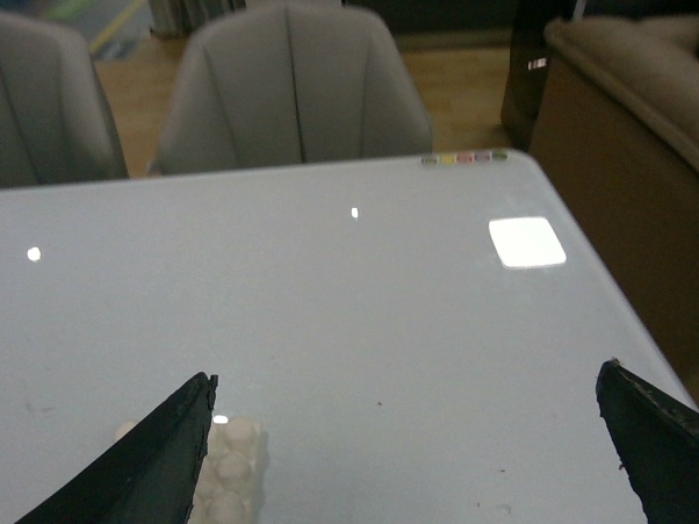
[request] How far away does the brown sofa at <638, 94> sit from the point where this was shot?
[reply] I'd estimate 42.9 in.
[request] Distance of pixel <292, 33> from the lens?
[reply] I'd estimate 31.5 in.
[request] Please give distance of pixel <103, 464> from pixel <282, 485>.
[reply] Somewhere around 14.0 in.
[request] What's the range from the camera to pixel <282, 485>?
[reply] It's 15.3 in away.
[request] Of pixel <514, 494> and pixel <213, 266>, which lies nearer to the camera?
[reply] That would be pixel <514, 494>.
